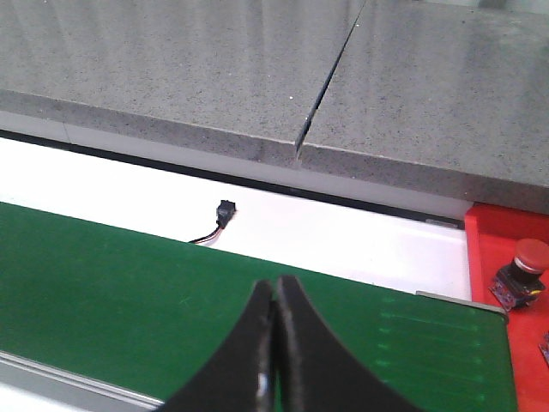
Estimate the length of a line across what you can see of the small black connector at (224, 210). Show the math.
Real size ≈ 3.5 cm
Opposite edges: (218, 224), (230, 201)
Size in the image = √((230 - 218)² + (224 - 201)²) = 26 px
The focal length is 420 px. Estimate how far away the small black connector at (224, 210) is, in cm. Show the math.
Depth = focal length · real size / size in the image = 420 · 3.5 / 26 = 56.5 cm
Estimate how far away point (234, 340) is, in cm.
8.3
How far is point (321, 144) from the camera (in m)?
0.513
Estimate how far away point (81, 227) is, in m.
0.441
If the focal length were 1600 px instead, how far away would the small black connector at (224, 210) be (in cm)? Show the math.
Depth = focal length · real size / size in the image = 1600 · 3.5 / 26 = 215.4 cm
